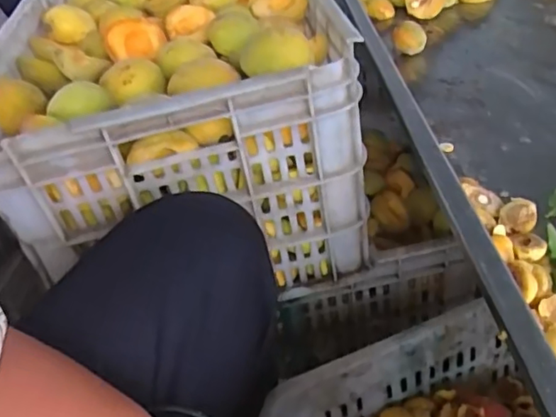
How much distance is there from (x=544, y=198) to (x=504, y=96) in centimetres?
19.9

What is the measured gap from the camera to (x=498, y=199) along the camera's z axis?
52.1cm

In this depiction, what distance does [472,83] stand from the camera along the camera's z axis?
0.722 metres

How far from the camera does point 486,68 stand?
74.9 cm

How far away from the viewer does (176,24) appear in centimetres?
64.0

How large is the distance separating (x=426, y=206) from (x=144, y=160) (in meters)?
0.437

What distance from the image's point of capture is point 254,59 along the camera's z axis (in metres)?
0.548

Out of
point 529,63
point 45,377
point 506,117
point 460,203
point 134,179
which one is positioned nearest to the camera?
point 45,377

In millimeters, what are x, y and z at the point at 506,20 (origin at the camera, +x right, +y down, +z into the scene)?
(392, -325, 914)

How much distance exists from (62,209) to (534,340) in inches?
15.83

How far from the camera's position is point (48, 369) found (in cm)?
35.0

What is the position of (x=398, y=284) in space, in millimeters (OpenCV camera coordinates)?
(159, 99, 730)

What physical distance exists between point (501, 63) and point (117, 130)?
546mm

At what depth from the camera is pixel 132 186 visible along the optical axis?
20.50 inches

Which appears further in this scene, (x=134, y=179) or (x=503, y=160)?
(x=503, y=160)

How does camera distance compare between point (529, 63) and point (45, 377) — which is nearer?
point (45, 377)

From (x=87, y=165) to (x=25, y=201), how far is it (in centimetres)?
6.1

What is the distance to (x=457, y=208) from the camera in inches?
18.33

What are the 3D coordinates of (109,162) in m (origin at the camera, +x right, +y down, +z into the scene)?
(-0.137, -0.039, 0.492)

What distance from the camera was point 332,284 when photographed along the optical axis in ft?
2.132

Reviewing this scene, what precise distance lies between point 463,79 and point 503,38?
0.153 meters

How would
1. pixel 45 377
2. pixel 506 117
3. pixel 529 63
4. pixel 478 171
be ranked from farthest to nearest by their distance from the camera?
1. pixel 529 63
2. pixel 506 117
3. pixel 478 171
4. pixel 45 377

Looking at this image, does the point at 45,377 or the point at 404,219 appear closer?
the point at 45,377
